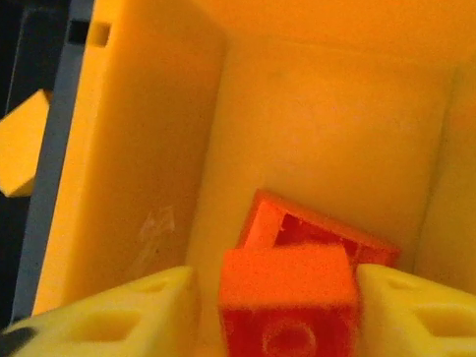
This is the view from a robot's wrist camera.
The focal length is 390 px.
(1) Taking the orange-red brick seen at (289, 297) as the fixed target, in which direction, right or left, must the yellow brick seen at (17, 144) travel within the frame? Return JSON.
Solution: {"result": "right"}
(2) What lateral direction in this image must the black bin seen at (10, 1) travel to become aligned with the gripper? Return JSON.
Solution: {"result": "right"}
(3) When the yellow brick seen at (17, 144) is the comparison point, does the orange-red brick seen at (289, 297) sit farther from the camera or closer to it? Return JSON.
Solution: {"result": "closer"}
